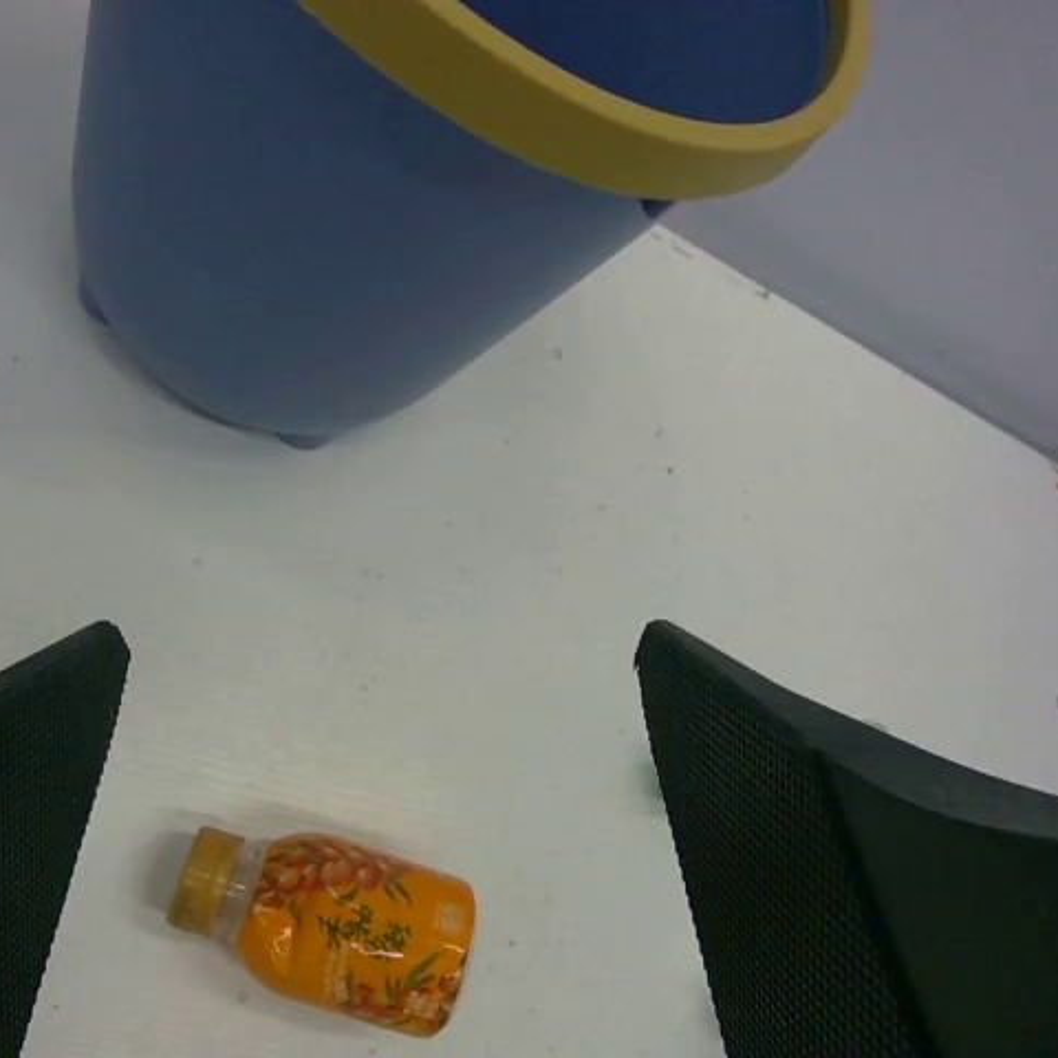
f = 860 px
### What is the longest measurement of the stubby orange bottle seen at (349, 933)?
~4.6 in.

### From where this photo was taken, how far away is the stubby orange bottle seen at (349, 933)?
~12.8 in.

